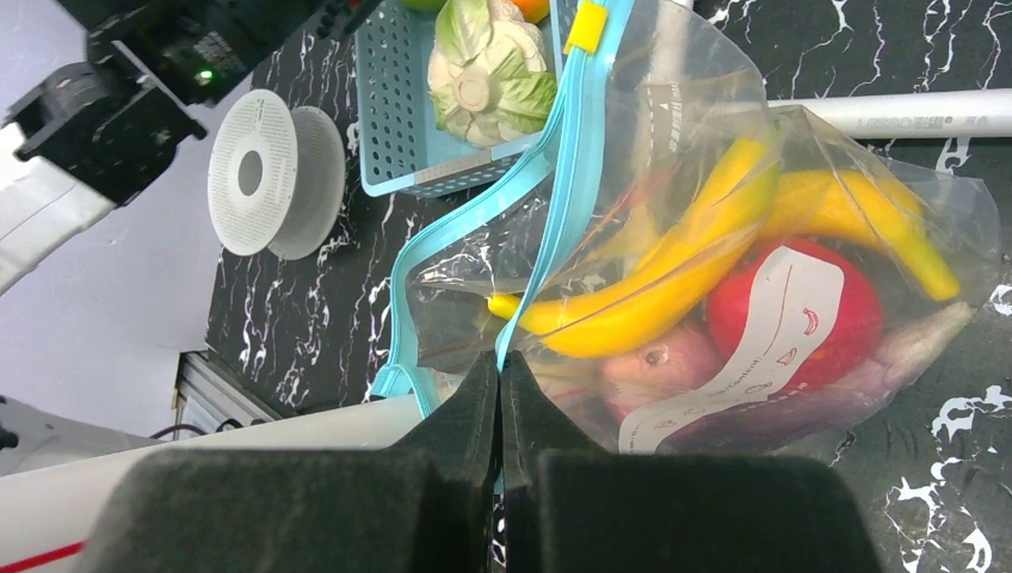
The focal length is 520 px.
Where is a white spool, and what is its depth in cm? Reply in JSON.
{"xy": [276, 173], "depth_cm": 58.4}
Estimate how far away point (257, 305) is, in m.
0.720
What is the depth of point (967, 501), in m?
0.295
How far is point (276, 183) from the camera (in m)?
0.583
